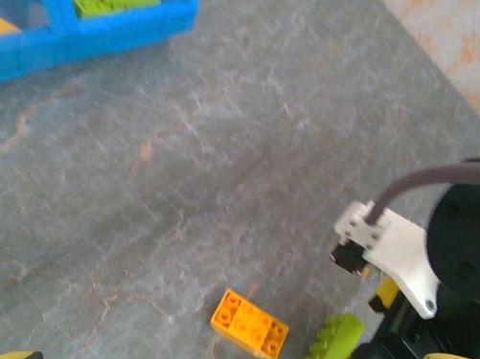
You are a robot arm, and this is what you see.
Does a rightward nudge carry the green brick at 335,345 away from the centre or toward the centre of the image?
away from the centre
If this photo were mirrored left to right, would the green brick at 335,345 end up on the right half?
no
